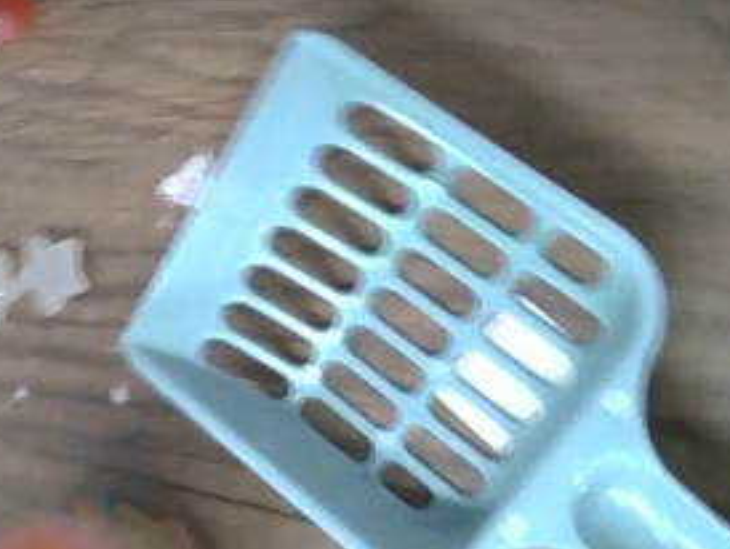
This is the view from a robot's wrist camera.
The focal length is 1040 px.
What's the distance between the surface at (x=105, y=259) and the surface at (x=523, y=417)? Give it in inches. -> about 5 in
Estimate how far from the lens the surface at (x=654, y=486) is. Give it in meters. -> about 0.21 m
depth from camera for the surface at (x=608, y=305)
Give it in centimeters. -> about 23 cm
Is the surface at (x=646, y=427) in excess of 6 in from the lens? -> yes
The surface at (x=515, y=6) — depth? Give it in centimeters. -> about 24 cm
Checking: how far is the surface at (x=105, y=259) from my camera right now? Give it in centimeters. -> about 27 cm
